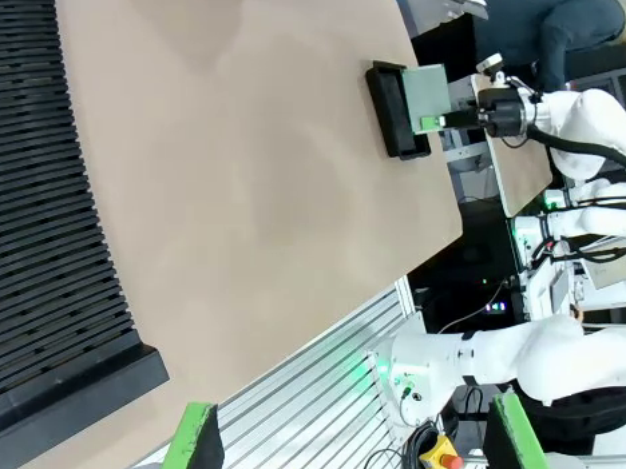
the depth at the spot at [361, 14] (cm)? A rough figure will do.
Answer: 88
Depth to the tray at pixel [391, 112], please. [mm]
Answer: 849
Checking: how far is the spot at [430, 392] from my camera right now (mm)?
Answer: 960
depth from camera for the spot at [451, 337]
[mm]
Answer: 960
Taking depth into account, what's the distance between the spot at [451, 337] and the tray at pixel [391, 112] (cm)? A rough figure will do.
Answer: 47
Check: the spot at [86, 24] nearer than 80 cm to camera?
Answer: yes
